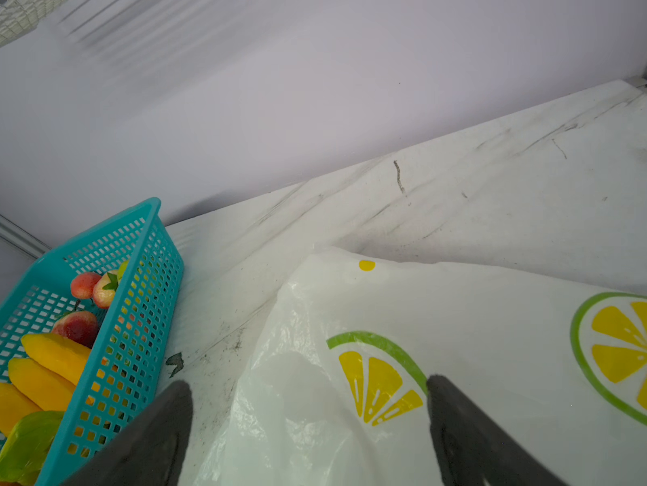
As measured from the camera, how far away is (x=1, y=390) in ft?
0.89

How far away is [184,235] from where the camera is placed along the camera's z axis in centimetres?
49.6

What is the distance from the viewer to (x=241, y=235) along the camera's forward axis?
1.423ft

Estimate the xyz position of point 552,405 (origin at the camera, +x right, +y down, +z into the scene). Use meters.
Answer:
(0.119, 0.079, 0.153)

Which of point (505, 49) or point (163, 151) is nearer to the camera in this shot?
point (505, 49)

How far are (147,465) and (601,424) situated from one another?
199mm

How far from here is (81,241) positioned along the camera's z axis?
402mm

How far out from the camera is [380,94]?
0.39 metres

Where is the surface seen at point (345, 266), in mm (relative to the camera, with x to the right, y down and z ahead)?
(16, 17, 214)

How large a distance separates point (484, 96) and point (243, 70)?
13.30 inches

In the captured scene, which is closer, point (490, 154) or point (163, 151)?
point (490, 154)

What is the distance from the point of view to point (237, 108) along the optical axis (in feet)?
1.32

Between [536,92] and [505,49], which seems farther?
[536,92]

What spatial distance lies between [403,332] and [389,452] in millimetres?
62

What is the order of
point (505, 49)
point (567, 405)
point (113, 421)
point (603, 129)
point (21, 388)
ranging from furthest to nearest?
point (505, 49), point (603, 129), point (21, 388), point (113, 421), point (567, 405)

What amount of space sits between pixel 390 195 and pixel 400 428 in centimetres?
26.7

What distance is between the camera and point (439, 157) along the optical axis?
1.255ft

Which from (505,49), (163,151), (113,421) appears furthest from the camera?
(163,151)

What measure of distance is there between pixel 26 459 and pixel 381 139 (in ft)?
1.74

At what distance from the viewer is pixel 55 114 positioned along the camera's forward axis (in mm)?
407

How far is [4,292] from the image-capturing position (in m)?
0.57

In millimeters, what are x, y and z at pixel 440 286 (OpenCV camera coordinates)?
(81, 28, 197)

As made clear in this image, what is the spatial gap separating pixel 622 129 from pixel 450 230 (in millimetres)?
207
